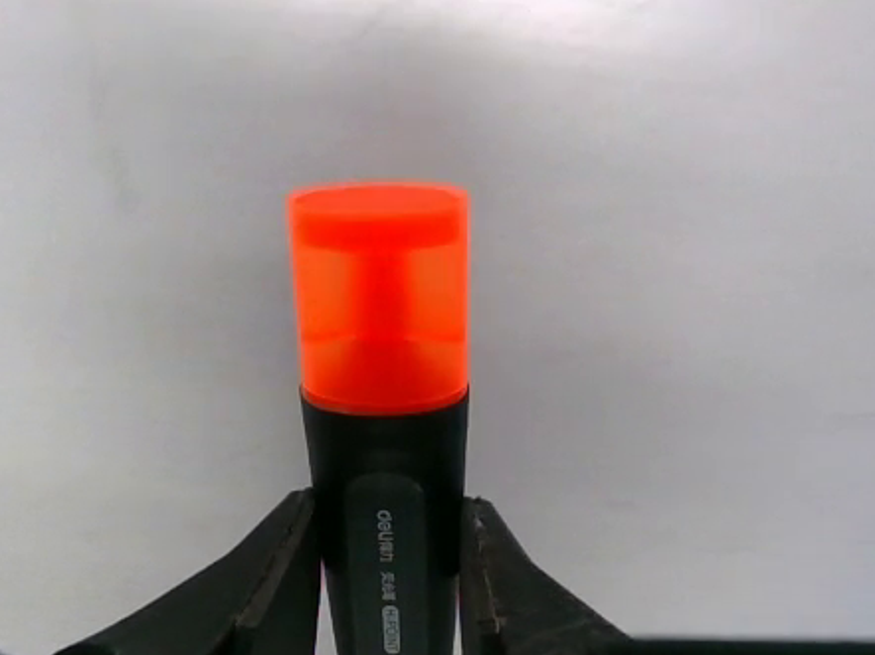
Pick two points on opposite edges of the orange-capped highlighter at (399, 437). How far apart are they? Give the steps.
Actual size ≈ 2.7 cm
Edge pixels: (308, 439), (464, 437)
Size in pixels = sqrt((464 - 308)^2 + (439 - 437)^2) = 156 px
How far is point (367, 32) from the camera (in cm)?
17.0
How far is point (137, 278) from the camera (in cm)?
19.6
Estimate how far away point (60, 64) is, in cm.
17.3
